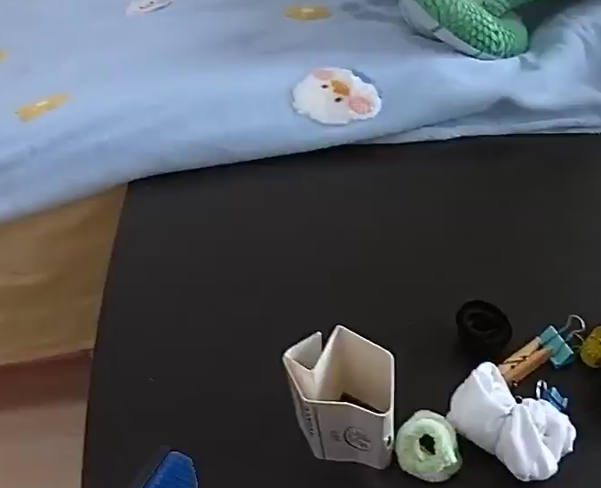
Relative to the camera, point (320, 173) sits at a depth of 0.48 metres.
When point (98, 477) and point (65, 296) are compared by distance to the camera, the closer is point (98, 477).
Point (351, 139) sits 0.50 metres from the camera.
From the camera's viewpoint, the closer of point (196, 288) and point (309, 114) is point (196, 288).
